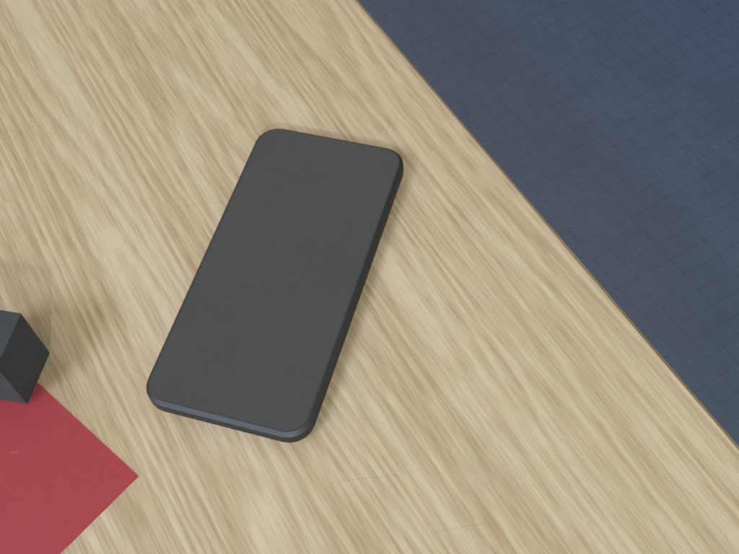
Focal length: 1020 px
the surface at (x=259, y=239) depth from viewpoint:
43.5 cm
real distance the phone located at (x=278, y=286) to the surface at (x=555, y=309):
11.4 cm
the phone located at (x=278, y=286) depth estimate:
42.2 cm
